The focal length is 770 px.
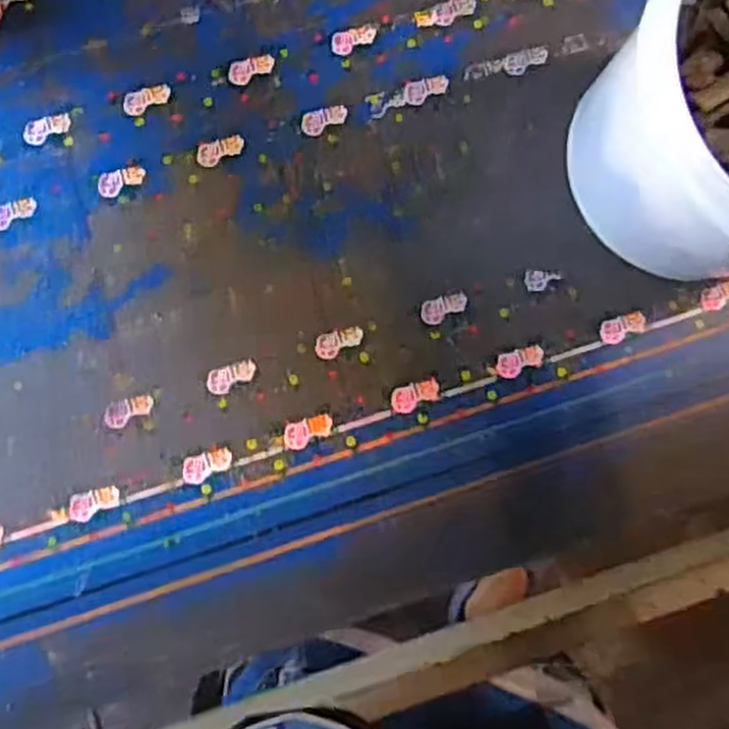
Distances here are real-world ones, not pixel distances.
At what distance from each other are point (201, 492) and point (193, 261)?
15.4 cm

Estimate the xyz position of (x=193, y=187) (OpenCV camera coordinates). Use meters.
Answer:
(-0.120, -0.126, 0.519)

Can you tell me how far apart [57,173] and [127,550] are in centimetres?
25.8

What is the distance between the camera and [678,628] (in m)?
1.674

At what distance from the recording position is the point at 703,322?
54.7 cm

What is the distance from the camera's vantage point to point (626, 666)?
171.9 cm

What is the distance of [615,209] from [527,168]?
72 millimetres

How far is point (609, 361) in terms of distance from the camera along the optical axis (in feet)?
1.807

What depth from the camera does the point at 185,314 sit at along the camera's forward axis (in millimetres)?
514

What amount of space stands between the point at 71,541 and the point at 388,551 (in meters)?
0.210

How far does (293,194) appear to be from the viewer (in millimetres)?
523

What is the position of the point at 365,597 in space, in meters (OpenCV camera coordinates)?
(-0.002, 0.151, 0.539)

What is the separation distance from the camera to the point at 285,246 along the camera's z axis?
1.709 feet

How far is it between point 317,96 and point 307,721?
0.386 meters

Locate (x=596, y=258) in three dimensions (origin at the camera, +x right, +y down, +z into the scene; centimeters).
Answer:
(16.0, -7.9, 54.2)

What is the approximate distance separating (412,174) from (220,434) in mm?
222

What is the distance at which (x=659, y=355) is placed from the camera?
55.3 centimetres

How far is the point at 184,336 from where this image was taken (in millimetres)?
514
